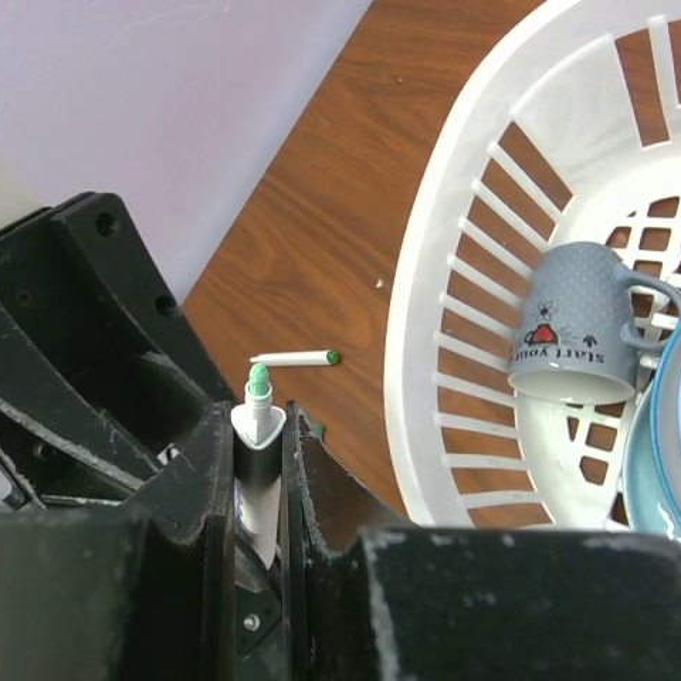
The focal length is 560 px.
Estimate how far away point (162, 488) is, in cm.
8.9
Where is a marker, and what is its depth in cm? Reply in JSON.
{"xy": [315, 358], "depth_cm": 51.6}
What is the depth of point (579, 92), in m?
0.30
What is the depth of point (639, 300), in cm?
33.1
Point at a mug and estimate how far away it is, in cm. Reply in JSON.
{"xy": [576, 344], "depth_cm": 30.9}
